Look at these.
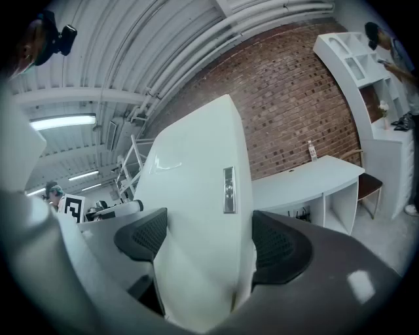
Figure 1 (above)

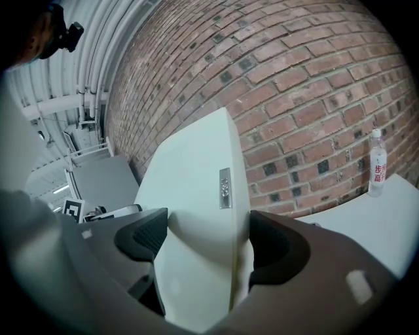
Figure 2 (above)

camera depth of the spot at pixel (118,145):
40.7 inches.
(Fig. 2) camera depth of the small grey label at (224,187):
3.4 inches.
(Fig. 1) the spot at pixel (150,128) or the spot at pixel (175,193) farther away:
The spot at pixel (150,128).
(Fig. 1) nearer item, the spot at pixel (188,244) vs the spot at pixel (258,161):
The spot at pixel (188,244).
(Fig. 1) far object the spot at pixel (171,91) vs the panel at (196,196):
The spot at pixel (171,91).
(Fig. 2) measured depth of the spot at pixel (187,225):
3.3 inches.
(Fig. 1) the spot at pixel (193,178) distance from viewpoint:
4.0 inches.
